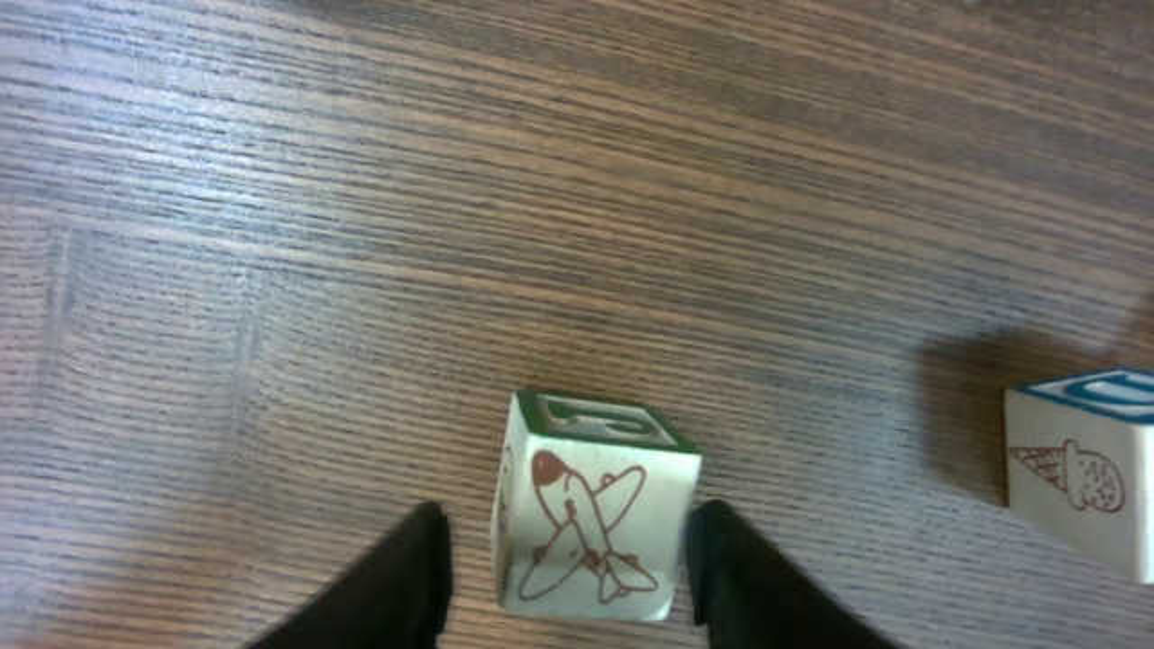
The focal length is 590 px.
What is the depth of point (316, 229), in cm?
11.7
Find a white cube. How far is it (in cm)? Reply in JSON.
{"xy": [1079, 417], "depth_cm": 11.1}
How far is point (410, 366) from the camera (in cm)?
12.1
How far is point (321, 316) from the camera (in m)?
0.119
